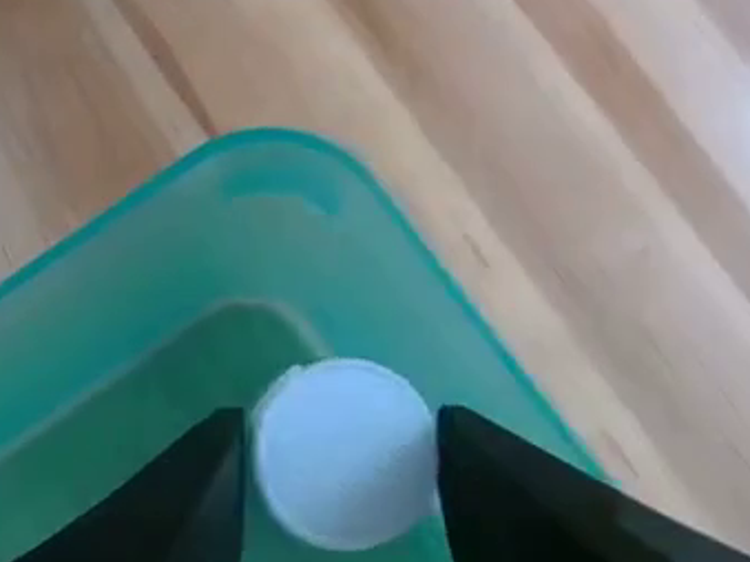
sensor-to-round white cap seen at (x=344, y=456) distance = 10cm
